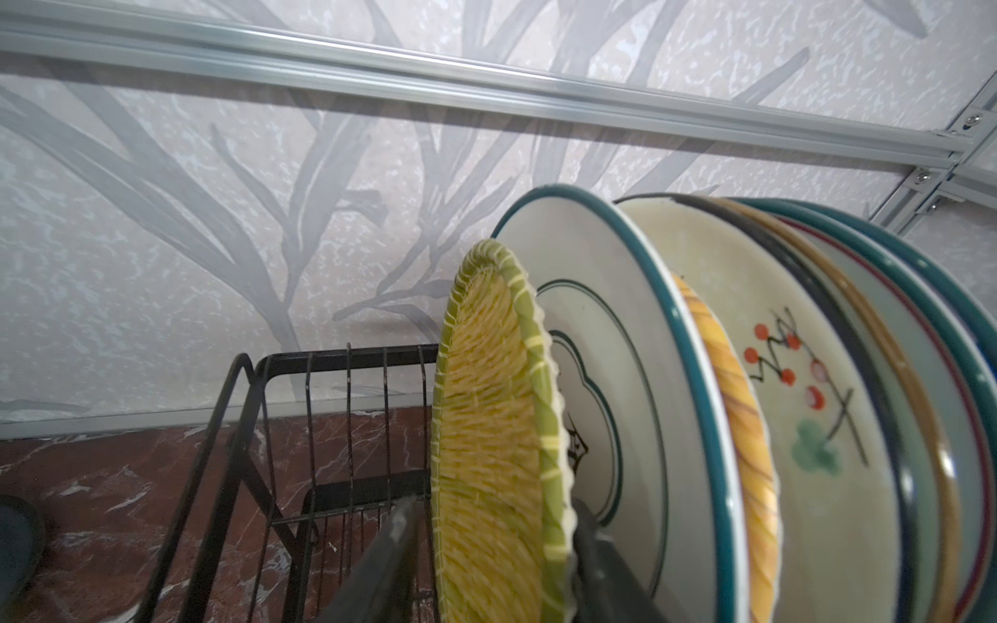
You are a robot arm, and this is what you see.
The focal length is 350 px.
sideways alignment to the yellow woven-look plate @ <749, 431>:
7.0 centimetres right
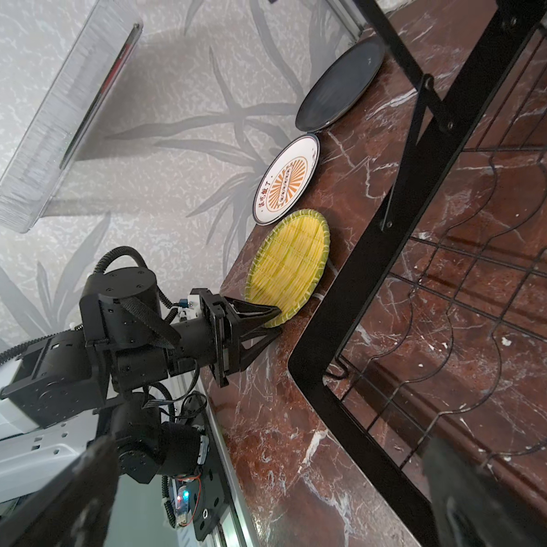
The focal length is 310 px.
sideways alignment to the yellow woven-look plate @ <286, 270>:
2.3 centimetres right
